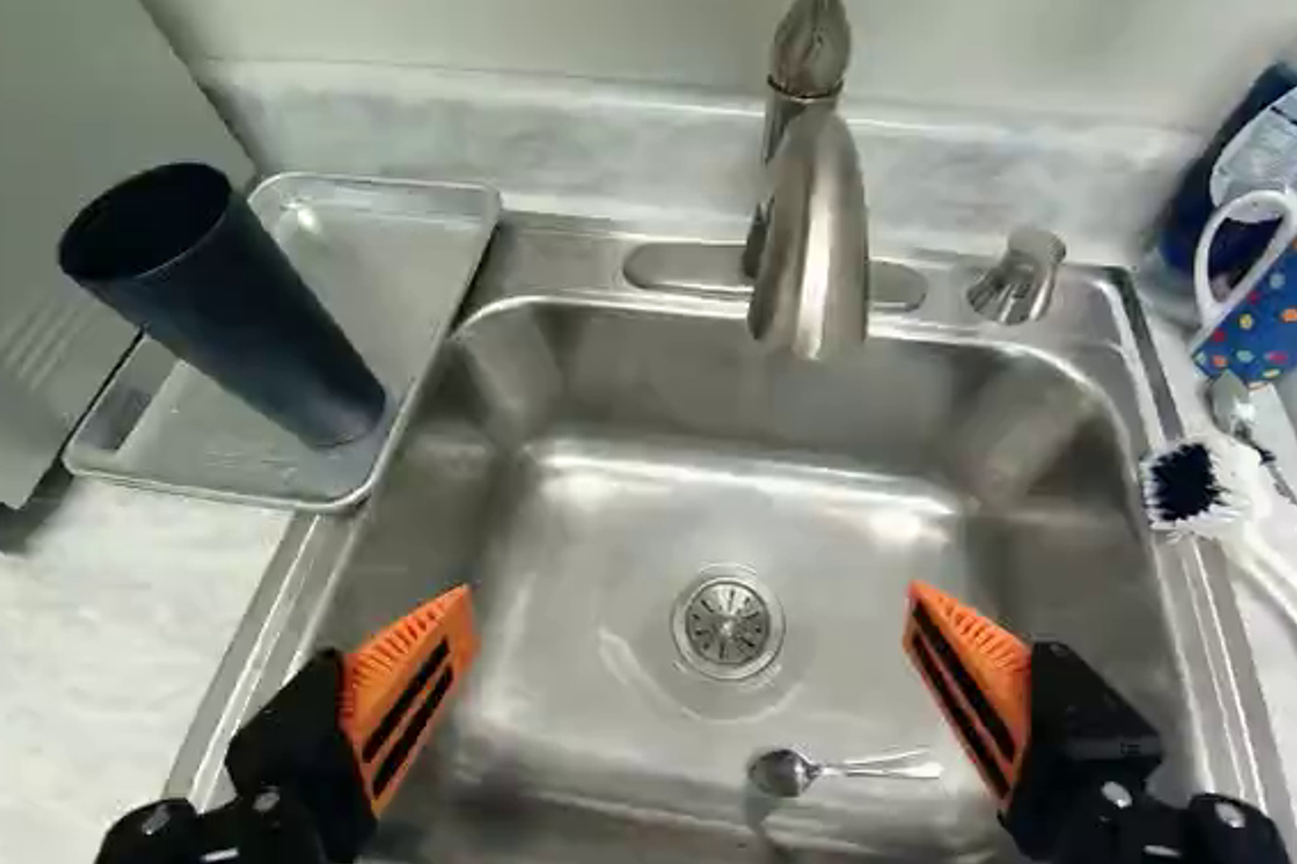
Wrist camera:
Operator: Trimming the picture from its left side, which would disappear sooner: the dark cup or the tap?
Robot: the dark cup
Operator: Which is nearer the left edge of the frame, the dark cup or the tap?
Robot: the dark cup
